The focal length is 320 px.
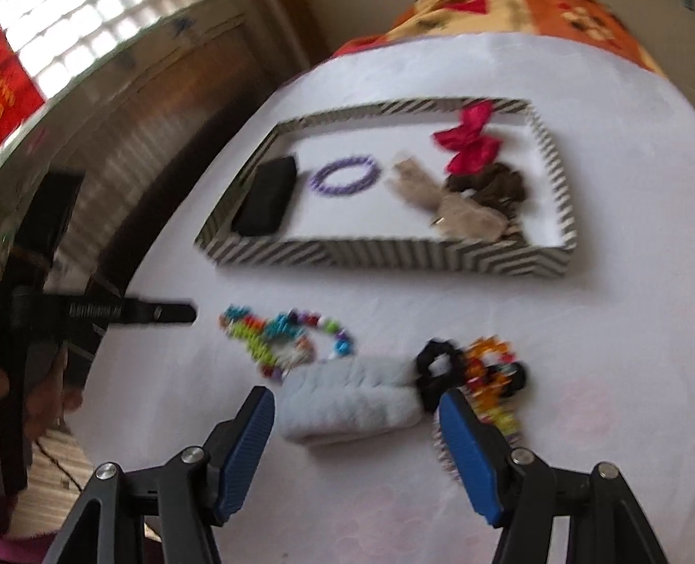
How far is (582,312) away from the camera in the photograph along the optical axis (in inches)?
6.79

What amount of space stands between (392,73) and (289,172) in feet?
0.849

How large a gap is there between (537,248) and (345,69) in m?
0.461

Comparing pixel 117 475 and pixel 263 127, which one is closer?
pixel 117 475

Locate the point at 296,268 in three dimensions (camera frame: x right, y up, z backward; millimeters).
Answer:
(-44, 12, -273)

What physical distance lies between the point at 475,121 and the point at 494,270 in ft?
0.568

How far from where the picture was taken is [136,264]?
0.474 meters

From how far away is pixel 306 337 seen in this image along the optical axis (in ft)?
0.746

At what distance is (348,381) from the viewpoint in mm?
169

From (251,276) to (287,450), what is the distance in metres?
0.163

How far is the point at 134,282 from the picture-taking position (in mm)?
367

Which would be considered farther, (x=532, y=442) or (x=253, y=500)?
(x=253, y=500)

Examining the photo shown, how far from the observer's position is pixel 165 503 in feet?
0.165

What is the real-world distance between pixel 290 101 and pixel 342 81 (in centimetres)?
10.5

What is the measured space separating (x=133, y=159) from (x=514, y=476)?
0.621m

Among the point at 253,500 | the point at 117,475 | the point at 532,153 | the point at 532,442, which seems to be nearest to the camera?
the point at 117,475

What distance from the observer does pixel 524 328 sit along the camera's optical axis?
0.182 meters

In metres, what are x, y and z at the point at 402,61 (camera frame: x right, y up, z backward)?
(0.084, 0.355, -0.407)

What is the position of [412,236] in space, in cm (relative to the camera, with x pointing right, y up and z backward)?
(5.3, 3.8, -25.2)

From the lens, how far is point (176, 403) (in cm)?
23.8

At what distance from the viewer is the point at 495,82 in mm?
336

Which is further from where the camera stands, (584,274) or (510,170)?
(510,170)

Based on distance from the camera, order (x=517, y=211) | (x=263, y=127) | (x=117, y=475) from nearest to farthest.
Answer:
(x=117, y=475), (x=517, y=211), (x=263, y=127)
